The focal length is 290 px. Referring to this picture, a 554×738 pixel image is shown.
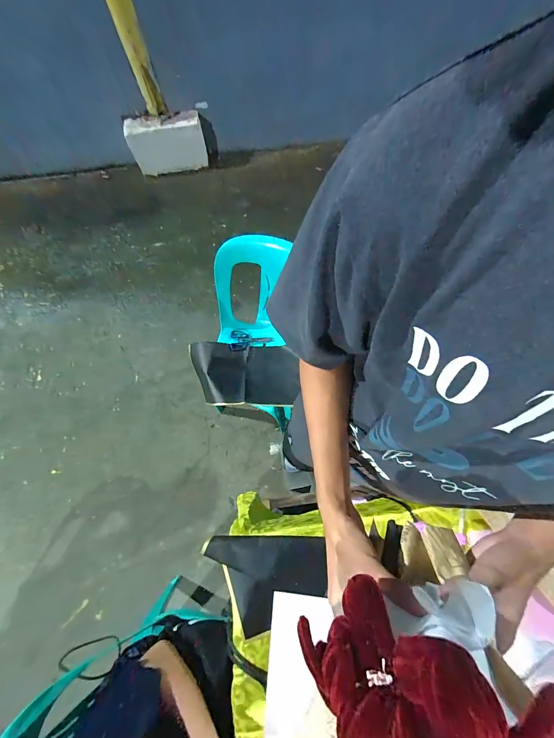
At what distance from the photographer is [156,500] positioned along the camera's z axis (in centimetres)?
148.0

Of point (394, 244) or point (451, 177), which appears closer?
point (451, 177)

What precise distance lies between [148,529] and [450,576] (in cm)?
154.9

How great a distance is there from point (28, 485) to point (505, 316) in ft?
6.633

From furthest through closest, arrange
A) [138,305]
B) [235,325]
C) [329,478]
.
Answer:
[138,305], [235,325], [329,478]

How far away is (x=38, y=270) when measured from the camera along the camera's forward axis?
192.4 centimetres

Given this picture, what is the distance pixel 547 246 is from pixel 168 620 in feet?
3.980

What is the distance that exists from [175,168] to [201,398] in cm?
191.0

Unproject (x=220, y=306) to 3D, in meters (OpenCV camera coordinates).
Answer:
(-0.223, -0.246, 1.133)

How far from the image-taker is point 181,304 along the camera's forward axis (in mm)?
1804

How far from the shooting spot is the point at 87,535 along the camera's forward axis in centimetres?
139.6

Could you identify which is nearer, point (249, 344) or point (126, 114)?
point (249, 344)

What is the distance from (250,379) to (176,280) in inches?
42.79

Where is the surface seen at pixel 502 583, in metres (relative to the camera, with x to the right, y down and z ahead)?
(0.227, 0.216, 0.288)

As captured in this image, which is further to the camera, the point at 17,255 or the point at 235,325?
the point at 17,255

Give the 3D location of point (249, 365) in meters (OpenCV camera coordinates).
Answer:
(-0.116, -0.016, 1.214)

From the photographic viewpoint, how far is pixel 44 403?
1651 mm

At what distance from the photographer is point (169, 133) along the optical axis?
77.25 inches

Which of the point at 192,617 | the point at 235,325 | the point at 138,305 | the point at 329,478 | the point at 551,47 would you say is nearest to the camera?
the point at 551,47

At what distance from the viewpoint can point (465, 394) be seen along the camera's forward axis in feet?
0.658

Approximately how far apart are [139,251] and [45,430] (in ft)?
4.014

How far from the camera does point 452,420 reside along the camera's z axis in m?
0.227

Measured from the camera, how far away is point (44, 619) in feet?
4.645
